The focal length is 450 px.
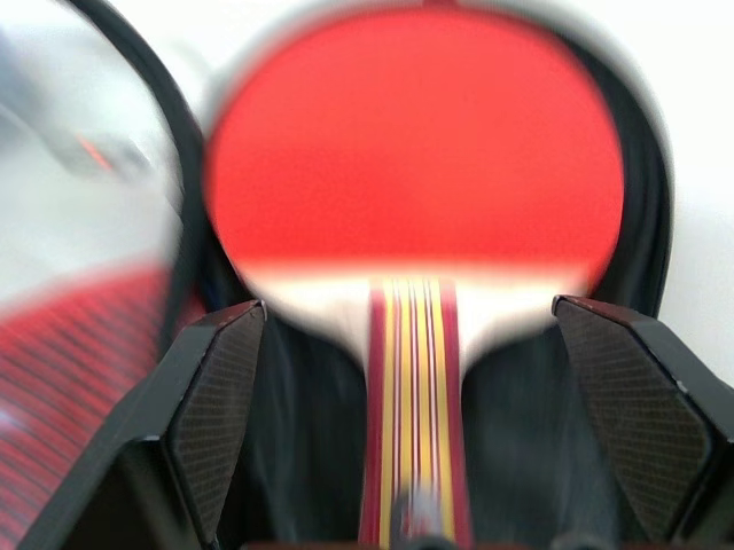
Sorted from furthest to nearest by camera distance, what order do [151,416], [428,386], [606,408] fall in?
1. [428,386]
2. [606,408]
3. [151,416]

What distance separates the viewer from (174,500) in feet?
0.201

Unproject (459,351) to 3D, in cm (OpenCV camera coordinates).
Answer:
(2.8, 2.2, 13.0)

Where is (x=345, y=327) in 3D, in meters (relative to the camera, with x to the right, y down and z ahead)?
(-0.005, 0.016, 0.142)

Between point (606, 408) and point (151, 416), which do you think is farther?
point (606, 408)

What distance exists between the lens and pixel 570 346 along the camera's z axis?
100 millimetres

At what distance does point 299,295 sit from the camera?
14.7cm

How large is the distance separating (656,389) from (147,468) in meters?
0.074

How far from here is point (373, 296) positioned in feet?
0.473

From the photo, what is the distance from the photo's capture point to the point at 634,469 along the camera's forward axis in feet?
0.246

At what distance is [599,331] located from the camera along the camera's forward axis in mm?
87

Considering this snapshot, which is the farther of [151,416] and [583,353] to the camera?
[583,353]

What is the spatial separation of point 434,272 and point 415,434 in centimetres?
5.3

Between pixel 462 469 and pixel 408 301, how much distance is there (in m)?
0.051

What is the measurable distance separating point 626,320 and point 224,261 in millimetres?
126

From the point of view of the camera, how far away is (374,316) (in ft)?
0.461

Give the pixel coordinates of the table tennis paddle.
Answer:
(415, 149)

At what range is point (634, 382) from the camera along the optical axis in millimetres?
74
